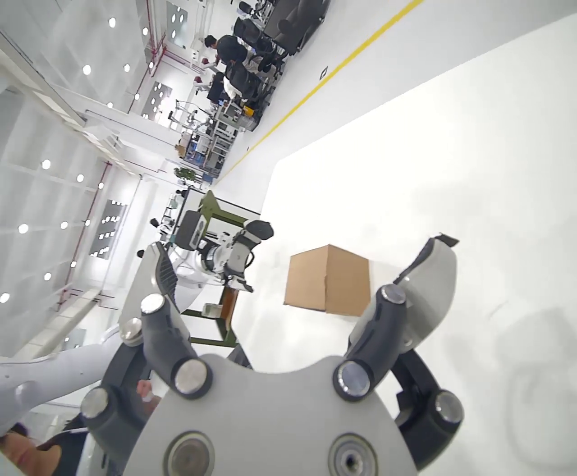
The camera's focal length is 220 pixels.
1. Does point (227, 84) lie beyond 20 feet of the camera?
Nope.
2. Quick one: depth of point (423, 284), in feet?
0.3
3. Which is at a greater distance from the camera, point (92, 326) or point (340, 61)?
point (92, 326)
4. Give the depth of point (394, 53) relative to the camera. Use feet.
4.5
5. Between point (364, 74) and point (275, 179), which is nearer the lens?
point (275, 179)
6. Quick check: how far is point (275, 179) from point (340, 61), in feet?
6.0
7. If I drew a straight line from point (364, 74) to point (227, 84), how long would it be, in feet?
7.2
